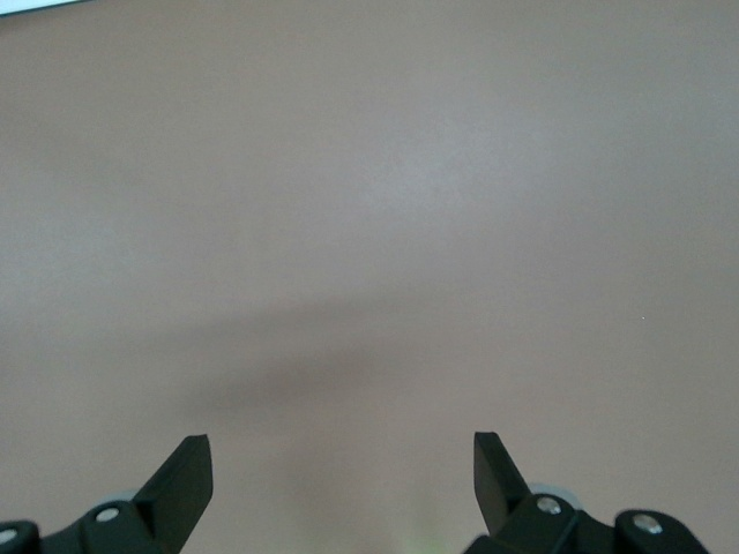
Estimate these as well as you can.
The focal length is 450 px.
* **the spot at pixel column 102, row 517 depth value:** 103 mm.
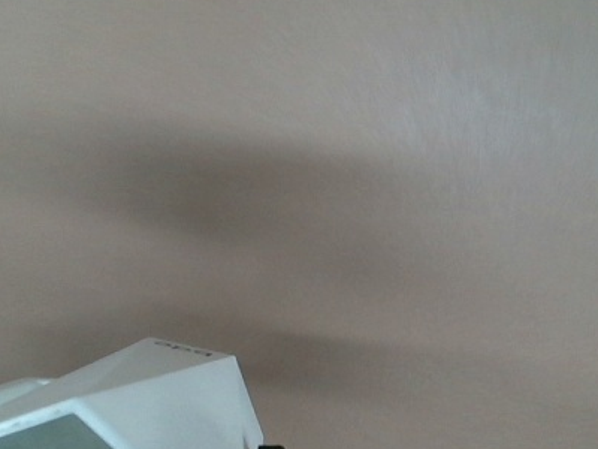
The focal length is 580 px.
* **the spot at pixel column 259, row 199 depth value:** 261 mm.
